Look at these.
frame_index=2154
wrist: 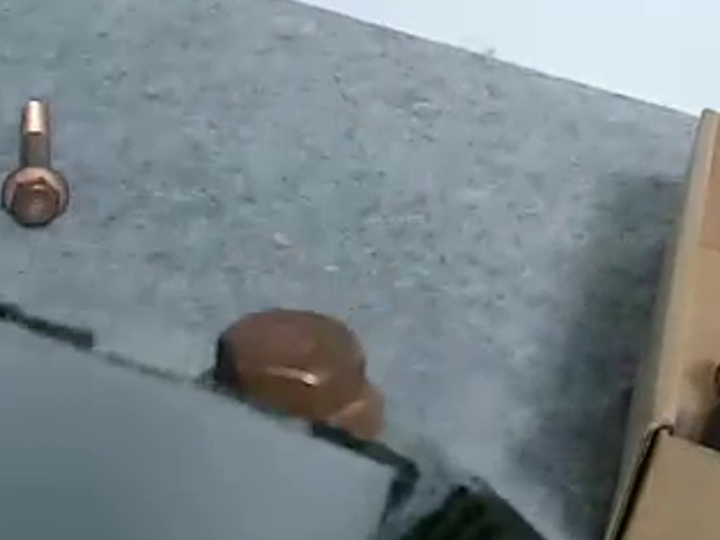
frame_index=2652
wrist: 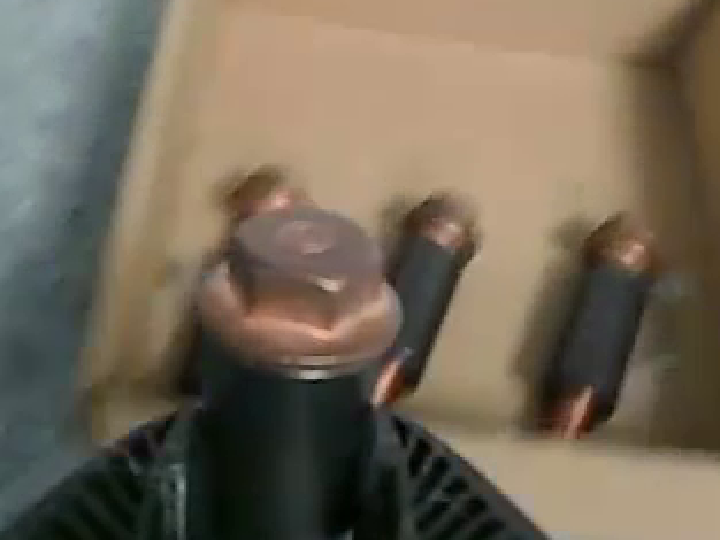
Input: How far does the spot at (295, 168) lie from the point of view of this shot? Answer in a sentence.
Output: Measured from the camera, the spot at (295, 168) is 27.8 cm away.
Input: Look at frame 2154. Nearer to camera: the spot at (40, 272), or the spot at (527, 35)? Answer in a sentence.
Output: In the depth comparison of the spot at (40, 272) and the spot at (527, 35), the closer one is the spot at (40, 272).
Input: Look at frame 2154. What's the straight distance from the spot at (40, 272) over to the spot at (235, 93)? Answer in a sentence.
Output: The straight-line distance between the spot at (40, 272) and the spot at (235, 93) is 13.7 cm.
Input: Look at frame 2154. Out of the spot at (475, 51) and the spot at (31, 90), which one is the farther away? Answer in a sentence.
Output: Between the spot at (475, 51) and the spot at (31, 90), the more distant from the lens is the spot at (475, 51).
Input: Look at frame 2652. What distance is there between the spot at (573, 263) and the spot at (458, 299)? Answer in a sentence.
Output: distance from the spot at (573, 263) to the spot at (458, 299) is roughly 3.4 cm
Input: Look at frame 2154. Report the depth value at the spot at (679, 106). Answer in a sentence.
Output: The spot at (679, 106) has a depth from the camera of 44.2 cm.
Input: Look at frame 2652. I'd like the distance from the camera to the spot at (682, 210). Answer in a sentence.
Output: The camera sees the spot at (682, 210) at a depth of 28.9 cm.
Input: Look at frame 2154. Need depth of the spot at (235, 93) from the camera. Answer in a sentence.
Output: The distance between the lens and the spot at (235, 93) is 41.9 cm.
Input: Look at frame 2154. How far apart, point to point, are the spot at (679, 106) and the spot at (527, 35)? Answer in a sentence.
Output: A straight line from the spot at (679, 106) to the spot at (527, 35) would be 7.2 cm long.
